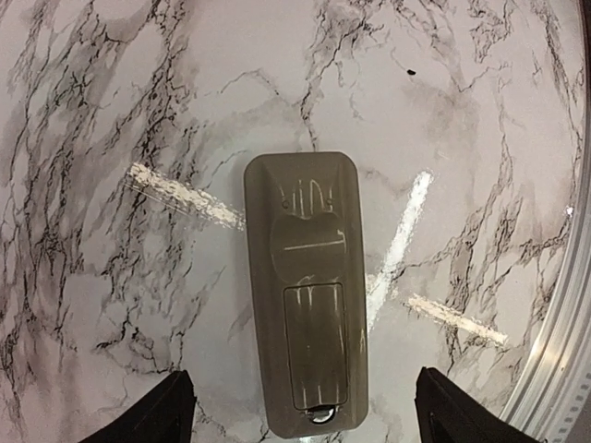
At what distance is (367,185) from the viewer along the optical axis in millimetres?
148

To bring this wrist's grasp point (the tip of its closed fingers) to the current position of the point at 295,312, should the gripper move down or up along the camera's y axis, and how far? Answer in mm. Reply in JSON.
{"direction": "up", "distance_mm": 20}

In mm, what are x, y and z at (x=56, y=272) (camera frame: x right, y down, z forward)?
(-128, 23, 128)

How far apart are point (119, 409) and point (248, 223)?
127mm

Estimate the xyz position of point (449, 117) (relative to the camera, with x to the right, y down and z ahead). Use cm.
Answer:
(8.4, -6.3, 15.6)

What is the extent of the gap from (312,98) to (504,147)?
12.2cm

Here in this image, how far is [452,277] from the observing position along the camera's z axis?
6.06 inches

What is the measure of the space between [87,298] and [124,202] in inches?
2.10

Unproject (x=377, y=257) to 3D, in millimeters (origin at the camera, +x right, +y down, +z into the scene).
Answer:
(37, 14, 149)

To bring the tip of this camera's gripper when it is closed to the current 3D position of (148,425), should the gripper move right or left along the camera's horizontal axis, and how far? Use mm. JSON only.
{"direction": "left", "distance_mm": 40}

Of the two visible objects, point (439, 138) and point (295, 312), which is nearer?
point (295, 312)

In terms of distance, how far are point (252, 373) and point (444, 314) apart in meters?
0.10

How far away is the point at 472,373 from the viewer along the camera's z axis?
15.6 centimetres

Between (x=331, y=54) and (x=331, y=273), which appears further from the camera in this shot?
(x=331, y=54)

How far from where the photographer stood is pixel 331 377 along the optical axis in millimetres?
122

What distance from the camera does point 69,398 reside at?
12.6 cm

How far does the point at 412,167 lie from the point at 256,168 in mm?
81

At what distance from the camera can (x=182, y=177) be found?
13.8 centimetres

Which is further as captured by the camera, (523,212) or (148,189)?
(523,212)

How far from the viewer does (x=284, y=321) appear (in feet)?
0.40

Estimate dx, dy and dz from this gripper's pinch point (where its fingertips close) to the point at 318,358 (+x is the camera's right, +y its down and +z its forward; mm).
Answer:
(6, 1, 28)

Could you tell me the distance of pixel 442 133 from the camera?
155 mm

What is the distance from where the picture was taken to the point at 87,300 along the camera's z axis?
5.12 inches

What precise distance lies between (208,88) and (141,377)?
0.15 metres

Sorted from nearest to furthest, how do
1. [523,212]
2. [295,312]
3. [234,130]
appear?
[295,312]
[234,130]
[523,212]

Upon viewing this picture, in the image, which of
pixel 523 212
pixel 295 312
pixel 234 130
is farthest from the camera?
pixel 523 212

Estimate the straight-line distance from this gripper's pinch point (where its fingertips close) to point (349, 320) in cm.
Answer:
4.0
